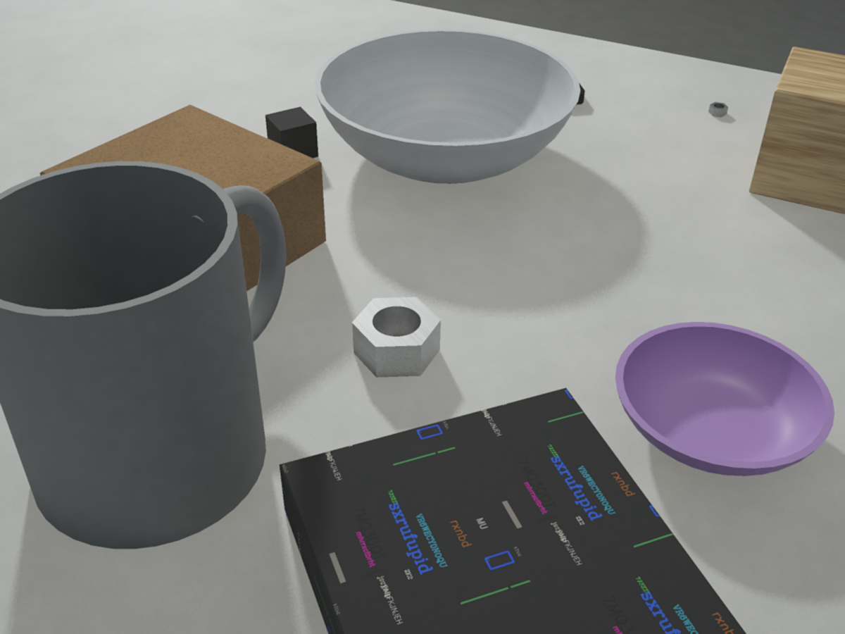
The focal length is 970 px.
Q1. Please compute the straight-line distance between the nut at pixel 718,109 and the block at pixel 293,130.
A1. 256 millimeters

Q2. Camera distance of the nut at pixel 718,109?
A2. 586 millimeters

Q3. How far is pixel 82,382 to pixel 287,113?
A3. 288 millimeters

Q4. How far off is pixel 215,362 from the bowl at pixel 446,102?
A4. 318 millimeters

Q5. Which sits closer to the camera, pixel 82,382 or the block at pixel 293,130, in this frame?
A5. pixel 82,382

